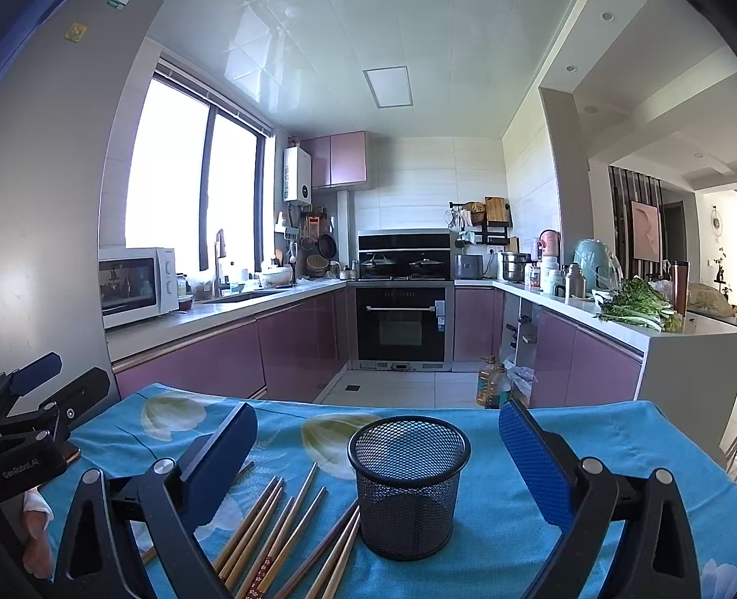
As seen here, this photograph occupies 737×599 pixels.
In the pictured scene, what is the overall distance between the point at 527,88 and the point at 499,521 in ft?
8.220

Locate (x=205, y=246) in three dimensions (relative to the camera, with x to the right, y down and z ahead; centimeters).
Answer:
(-107.6, -36.6, 174.8)

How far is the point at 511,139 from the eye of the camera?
2.314m

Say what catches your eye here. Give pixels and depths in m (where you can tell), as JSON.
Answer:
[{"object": "chopsticks", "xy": [282, 538], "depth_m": 0.185}, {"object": "black mesh cup", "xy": [408, 491]}]

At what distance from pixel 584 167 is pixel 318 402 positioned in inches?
94.58

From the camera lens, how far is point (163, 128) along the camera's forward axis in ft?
4.035

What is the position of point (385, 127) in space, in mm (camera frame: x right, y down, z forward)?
(162, -1702, 2591)

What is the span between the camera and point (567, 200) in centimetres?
150.0

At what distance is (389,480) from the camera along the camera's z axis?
6.23 inches

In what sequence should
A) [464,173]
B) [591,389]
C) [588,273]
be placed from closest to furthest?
[591,389] → [588,273] → [464,173]

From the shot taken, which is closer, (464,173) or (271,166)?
(271,166)

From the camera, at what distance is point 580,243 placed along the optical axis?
1.404m

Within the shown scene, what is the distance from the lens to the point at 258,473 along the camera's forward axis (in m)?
0.279

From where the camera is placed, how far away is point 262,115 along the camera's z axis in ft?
6.812

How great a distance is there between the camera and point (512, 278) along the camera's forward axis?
6.661 feet

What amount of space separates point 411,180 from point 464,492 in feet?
9.943

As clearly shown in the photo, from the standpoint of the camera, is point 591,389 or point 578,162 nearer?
point 591,389

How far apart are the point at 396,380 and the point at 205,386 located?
172.7cm
